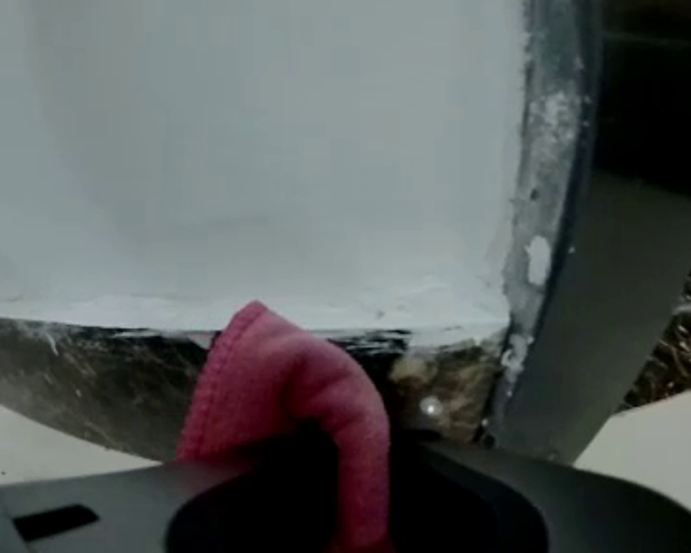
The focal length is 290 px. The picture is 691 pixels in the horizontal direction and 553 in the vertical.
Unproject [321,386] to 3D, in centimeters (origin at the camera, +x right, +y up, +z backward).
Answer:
(-0.8, -3.6, -9.2)

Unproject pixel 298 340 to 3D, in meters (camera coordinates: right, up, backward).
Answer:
(-0.015, -0.021, -0.091)

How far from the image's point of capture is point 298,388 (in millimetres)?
92

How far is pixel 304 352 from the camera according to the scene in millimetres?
90

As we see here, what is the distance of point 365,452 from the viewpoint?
87 mm

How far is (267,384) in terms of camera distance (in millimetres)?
89

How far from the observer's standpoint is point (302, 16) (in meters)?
0.07

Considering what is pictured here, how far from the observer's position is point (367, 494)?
86 mm

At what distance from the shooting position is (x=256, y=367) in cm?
8.8

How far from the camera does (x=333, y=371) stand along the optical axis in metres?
0.09

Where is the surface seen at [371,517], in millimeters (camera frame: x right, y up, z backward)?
(8, -85, -84)

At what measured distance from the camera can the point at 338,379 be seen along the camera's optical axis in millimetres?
92
